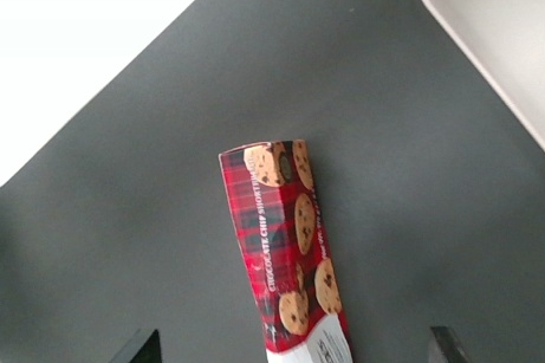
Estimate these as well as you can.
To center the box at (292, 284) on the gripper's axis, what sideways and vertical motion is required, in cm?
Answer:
0.9 centimeters to the left, 4.3 centimeters down
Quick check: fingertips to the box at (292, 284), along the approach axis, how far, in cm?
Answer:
14.8 centimeters
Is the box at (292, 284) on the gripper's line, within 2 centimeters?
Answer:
No
